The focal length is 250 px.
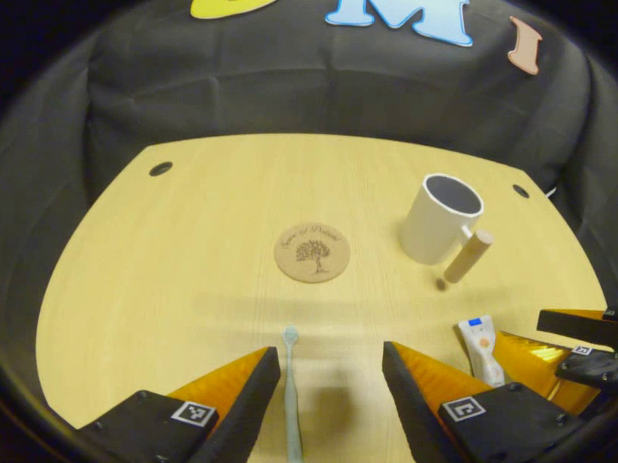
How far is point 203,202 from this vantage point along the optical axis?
15.85 inches

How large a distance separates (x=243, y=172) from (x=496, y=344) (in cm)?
51.1

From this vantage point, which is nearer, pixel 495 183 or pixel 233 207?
pixel 233 207

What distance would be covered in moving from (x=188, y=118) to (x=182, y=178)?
0.307 meters

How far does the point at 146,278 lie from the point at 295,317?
22.7cm

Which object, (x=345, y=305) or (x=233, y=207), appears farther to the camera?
(x=233, y=207)

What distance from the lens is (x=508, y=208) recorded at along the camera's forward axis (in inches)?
16.27

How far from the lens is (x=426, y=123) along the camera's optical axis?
22.65 inches

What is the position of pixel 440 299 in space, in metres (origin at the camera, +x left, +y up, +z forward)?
(-0.171, -0.098, 0.267)

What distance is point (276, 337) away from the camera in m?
0.238

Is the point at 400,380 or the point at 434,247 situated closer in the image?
the point at 400,380

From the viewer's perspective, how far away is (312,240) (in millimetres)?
336

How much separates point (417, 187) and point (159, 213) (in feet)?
1.649

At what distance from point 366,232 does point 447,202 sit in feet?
0.430

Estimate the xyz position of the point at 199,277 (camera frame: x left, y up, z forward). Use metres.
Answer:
(0.147, -0.066, 0.292)

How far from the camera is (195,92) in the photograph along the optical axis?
20.94 inches

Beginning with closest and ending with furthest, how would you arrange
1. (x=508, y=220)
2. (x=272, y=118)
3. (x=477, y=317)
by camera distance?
(x=477, y=317), (x=508, y=220), (x=272, y=118)

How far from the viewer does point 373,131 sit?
0.625m

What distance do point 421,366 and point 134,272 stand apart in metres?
0.380

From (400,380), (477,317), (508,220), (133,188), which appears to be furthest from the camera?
(133,188)

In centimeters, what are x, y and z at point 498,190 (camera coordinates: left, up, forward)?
(-48.2, 13.3, 46.7)

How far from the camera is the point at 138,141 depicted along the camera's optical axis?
24.52 inches

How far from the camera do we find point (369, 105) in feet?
1.852
